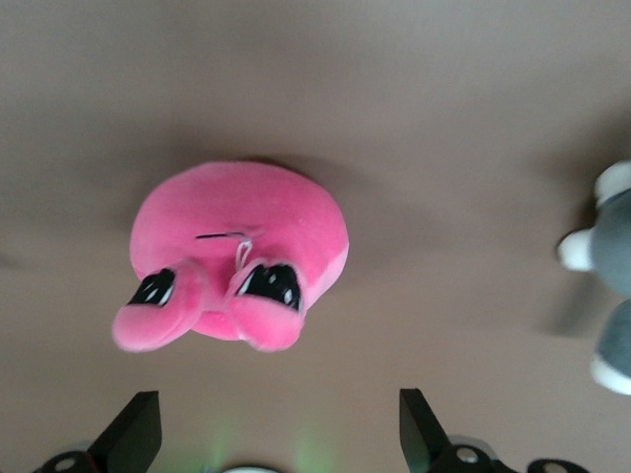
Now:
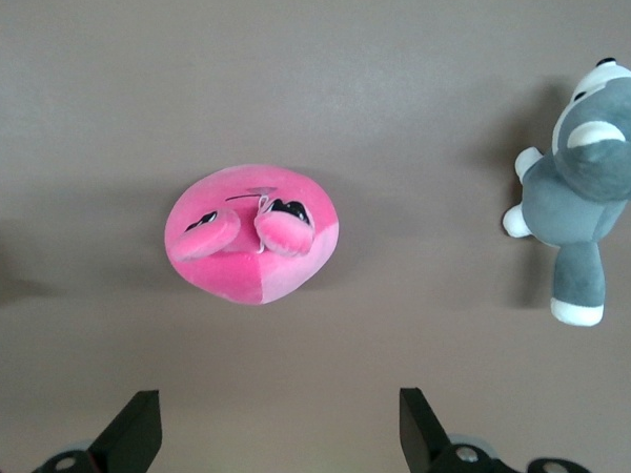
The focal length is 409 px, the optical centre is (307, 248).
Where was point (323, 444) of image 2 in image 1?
[312, 424]
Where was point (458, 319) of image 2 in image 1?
[476, 337]
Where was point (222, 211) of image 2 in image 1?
[181, 283]
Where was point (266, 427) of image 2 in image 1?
[255, 405]
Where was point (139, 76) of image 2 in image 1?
[91, 14]
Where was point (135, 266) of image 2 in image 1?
[109, 249]
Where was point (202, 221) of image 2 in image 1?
[155, 293]
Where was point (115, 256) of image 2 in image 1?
[86, 237]
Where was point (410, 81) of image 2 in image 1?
[479, 52]
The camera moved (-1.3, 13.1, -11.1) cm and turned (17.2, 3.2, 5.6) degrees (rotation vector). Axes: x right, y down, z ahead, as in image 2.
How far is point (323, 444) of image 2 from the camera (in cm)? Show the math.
Match in image 1: (312, 424)
Lens distortion: small
With the camera's turn undone = (312, 424) rotated by (-17.2, -3.2, -5.6) degrees = (315, 596)
Parallax in y = 596 − 444 = 152 px
Pixels from centre = 596 − 248 = 348 px
Depth = (focal length × move down − pixels from centre × move ahead) ÷ parallax = (409 × 13.1 − 348 × (-11.1)) ÷ 152 = (5357.9 − (-3862.8)) ÷ 152 = 9220.7 ÷ 152 = 60.7 cm
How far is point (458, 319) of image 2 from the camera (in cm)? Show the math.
Match in image 1: (476, 337)
Lens distortion: small
With the camera's turn undone = (476, 337) rotated by (-17.2, -3.2, -5.6) degrees = (482, 456)
Parallax in y = 456 − 319 = 137 px
Pixels from centre = 456 − 248 = 208 px
Depth = (focal length × move down − pixels from centre × move ahead) ÷ parallax = (409 × 13.1 − 208 × (-11.1)) ÷ 137 = (5357.9 − (-2308.8)) ÷ 137 = 7666.7 ÷ 137 = 56.0 cm
